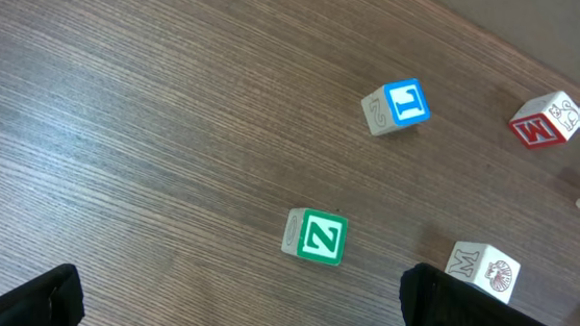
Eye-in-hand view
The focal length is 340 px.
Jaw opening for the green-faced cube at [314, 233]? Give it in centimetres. 3.9
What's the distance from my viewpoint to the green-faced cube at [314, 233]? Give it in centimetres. 20.8
